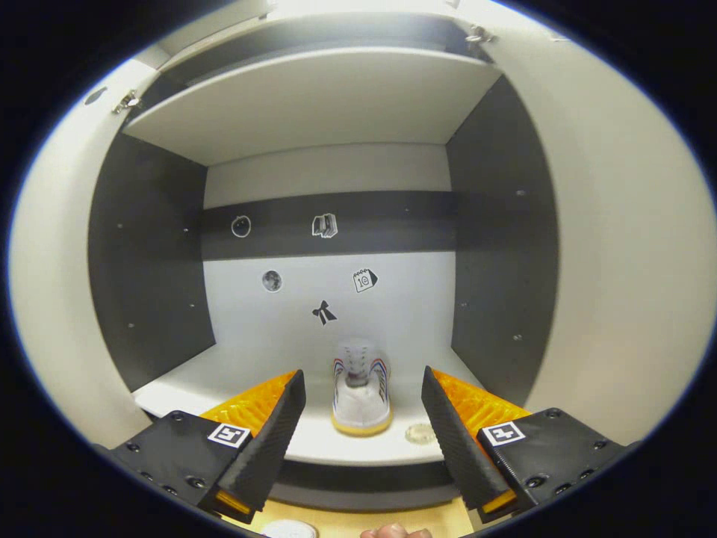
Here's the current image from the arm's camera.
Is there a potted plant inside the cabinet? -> No, there is no potted plant inside the cabinet.
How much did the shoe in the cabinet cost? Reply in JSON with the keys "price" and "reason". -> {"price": null, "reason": "The photo doesn't show what the shoe cost."}
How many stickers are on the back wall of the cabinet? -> There are five stickers on the back wall of the cabinet.
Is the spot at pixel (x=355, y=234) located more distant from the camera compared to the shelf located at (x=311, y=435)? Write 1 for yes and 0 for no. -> 1
